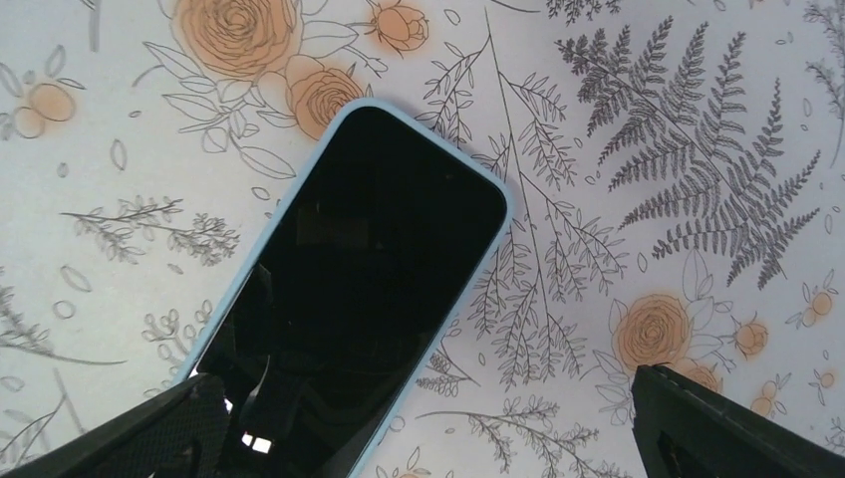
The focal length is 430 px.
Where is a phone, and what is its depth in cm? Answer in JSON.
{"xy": [383, 234], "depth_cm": 15.8}
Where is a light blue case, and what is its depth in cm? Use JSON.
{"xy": [365, 102], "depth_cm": 14.9}
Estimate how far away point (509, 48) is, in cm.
16.7
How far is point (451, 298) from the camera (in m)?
0.167
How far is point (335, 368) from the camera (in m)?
0.162
